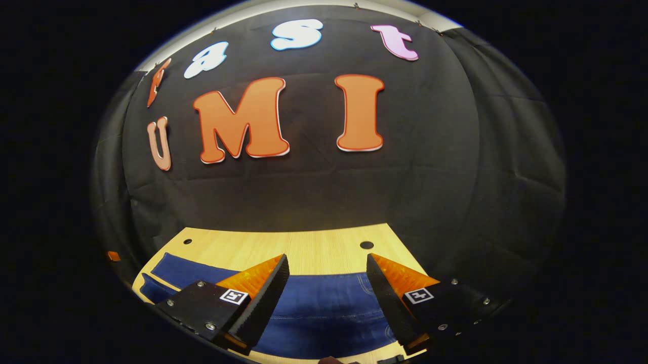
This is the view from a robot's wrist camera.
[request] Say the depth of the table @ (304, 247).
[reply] 0.524 meters.
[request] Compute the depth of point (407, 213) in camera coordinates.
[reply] 0.598 meters.
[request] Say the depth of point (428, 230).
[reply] 0.617 meters.
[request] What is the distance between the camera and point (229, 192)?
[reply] 0.500 meters.
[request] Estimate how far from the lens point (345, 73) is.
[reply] 0.358 meters.
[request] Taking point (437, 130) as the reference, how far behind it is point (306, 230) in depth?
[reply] 0.164 meters.
